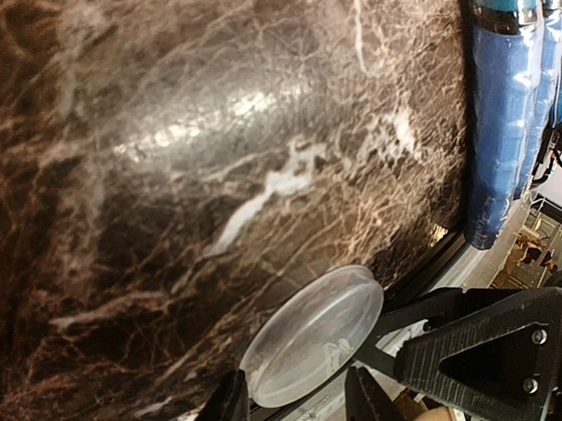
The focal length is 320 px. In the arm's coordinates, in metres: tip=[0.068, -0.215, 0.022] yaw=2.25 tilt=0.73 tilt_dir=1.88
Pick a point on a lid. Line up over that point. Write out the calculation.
Lid: pixel (320, 328)
Spot straight below the gripper: (279, 363)
Gap right in the picture ~ 0.015 m
Gap up in the picture ~ 0.008 m
Picture right, in the arm's axes = (cos(yaw), sin(yaw)) = (cos(2.25), sin(2.25)) = (-0.628, 0.778)
Picture up, in the arm's axes = (-sin(yaw), cos(yaw)) = (-0.778, -0.628)
Move = gap right * picture right + gap up * picture up = 0.015 * (-0.628, 0.778) + 0.008 * (-0.778, -0.628) = (-0.016, 0.007) m
Target = tip + move = (0.068, -0.215) + (-0.016, 0.007) = (0.052, -0.208) m
Length of the move = sqrt((-0.016)**2 + 0.007**2) = 0.017 m
Already lined up (within 0.02 m)? 0.017 < 0.02, so yes
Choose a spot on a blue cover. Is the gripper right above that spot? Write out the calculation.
Blue cover: pixel (506, 59)
Spot straight below the gripper: (279, 363)
Gap right in the picture ~ 0.080 m
Gap up in the picture ~ 0.090 m
Picture right, in the arm's axes = (cos(yaw), sin(yaw)) = (cos(2.25), sin(2.25)) = (-0.628, 0.778)
Picture up, in the arm's axes = (-sin(yaw), cos(yaw)) = (-0.778, -0.628)
Move = gap right * picture right + gap up * picture up = 0.080 * (-0.628, 0.778) + 0.090 * (-0.778, -0.628) = (-0.120, 0.006) m
Target = tip + move = (0.068, -0.215) + (-0.120, 0.006) = (-0.052, -0.209) m
Length of the move = sqrt((-0.120)**2 + 0.006**2) = 0.120 m
Lined up (within 0.02 m)? 0.120 >= 0.02, so no
